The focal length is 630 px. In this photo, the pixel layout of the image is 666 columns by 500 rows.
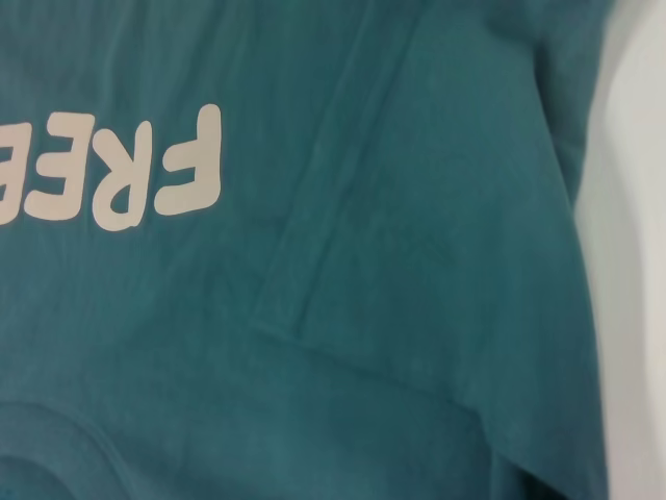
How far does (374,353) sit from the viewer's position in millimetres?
225

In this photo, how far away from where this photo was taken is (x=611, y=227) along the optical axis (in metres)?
0.213

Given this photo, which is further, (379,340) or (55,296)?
(55,296)

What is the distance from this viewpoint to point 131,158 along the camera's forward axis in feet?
0.970

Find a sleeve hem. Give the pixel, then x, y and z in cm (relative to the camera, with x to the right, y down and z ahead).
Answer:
[313, 208], at (-1.0, -1.8, 24.8)

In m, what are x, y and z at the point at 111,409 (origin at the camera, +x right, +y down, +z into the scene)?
(-0.094, 0.065, 0.264)

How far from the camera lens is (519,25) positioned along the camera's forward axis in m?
0.224

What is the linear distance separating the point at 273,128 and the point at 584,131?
12.3 cm

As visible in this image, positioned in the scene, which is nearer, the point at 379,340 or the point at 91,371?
the point at 379,340

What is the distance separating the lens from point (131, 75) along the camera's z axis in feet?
1.008

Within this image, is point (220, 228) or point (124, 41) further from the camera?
point (124, 41)

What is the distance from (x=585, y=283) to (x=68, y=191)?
0.778 ft

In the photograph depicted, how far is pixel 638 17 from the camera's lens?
21.8 cm

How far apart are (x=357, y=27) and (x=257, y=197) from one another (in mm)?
81

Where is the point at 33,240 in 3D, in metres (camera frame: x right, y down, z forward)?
(-0.148, -0.006, 0.308)

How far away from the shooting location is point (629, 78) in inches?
8.50

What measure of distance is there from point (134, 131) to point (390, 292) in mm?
153

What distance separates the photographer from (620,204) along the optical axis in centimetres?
21.2

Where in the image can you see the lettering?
(116, 172)
